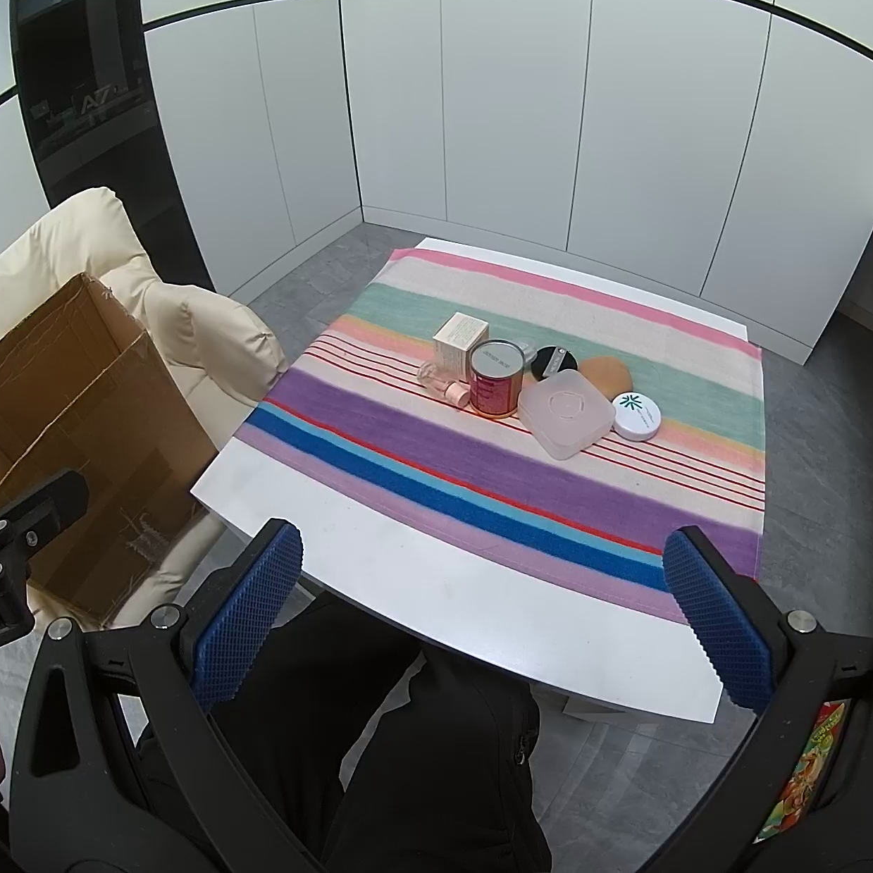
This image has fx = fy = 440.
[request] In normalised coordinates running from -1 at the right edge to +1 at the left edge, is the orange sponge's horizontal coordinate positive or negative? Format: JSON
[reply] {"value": "negative"}
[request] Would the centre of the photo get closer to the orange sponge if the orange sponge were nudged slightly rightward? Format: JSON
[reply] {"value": "no"}
